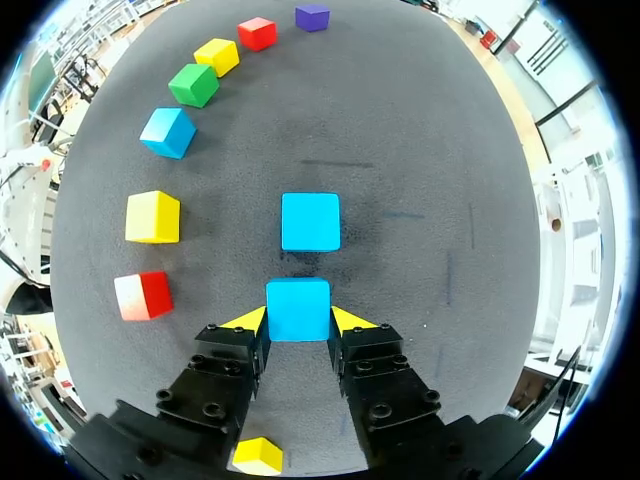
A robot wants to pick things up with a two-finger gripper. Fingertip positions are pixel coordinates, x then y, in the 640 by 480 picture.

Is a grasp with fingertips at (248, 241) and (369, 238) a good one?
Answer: Yes

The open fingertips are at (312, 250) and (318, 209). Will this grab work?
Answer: No

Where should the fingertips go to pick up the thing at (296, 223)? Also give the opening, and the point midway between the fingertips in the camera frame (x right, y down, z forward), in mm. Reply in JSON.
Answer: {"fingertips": [[267, 227], [350, 227]], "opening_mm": 51, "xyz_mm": [2, -4, 128]}

